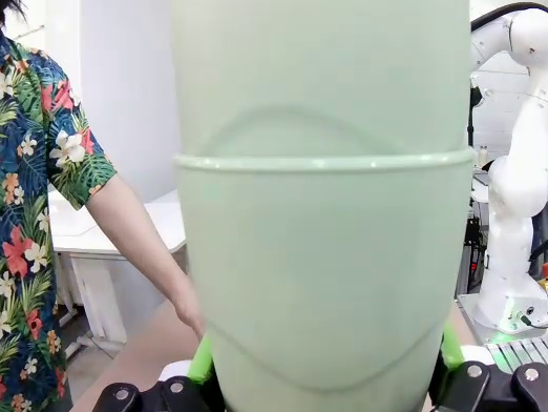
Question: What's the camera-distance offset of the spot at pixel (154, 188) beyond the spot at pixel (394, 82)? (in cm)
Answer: 251.2

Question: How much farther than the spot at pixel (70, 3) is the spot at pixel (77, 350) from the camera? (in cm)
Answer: 38.4

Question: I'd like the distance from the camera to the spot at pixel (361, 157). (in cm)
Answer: 6.3

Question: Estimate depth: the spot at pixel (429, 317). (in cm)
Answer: 7.9

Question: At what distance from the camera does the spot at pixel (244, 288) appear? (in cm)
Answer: 7.6

